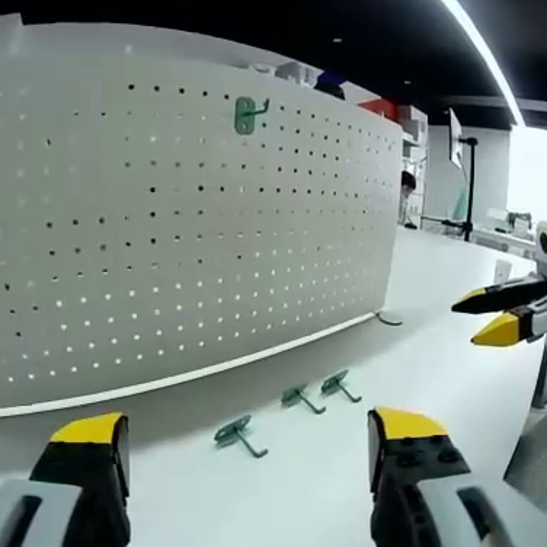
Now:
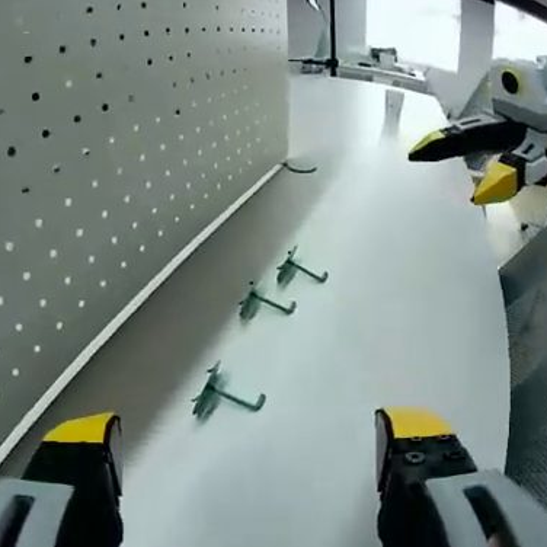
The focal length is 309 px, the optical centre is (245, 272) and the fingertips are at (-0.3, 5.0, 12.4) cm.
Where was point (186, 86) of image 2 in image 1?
[302, 233]
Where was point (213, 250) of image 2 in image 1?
[284, 360]
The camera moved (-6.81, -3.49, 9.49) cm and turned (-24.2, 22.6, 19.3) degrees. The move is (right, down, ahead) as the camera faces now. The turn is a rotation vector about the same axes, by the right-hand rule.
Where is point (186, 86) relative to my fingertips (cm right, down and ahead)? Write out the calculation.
Match in image 1: (302, 233)
Lens distortion: too large to triangulate
Depth by eye: about 24.2 cm
Right of the camera: about -5.4 cm
Down from the camera: about -17.1 cm
From the fingertips = (right, down, depth) - fingertips = (-5.4, -17.1, 24.2) - (-0.3, 5.0, 12.4) = (-5.1, -22.1, 11.8) cm
Would closing now pinch that exact spot? no
